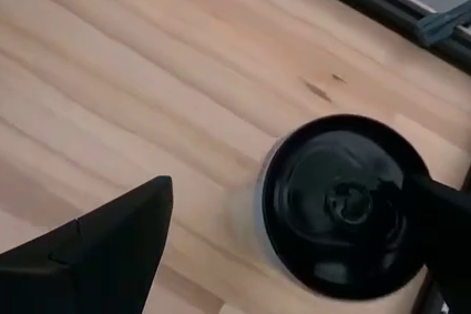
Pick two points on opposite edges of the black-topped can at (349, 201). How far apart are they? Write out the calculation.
Real span: about 5.3 cm
Edge pixels: (293, 277), (399, 135)
Span in the image = sqrt((399 - 293)^2 + (277 - 135)^2) = 177 px
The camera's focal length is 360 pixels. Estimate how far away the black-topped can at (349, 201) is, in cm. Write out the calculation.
Distance from the camera = focal length * real span / span in the image = 360 * 5.3 / 177 = 10.8 cm
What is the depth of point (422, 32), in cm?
28.6
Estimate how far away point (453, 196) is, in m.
0.09
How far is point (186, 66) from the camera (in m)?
0.28
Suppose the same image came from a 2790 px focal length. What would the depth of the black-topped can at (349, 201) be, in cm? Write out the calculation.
Distance from the camera = focal length * real span / span in the image = 2790 * 5.3 / 177 = 83.5 cm
